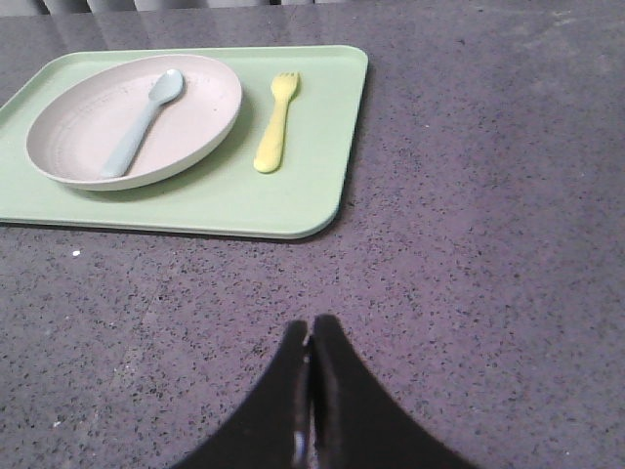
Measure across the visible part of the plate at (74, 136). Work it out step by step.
Real size ≈ 19.1 cm
Opposite edges: (29, 159), (241, 89)
Size in the image = √((241 - 29)² + (159 - 89)²) = 223 px
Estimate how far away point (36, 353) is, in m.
0.31
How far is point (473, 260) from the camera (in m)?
0.31
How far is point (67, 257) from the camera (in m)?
0.36
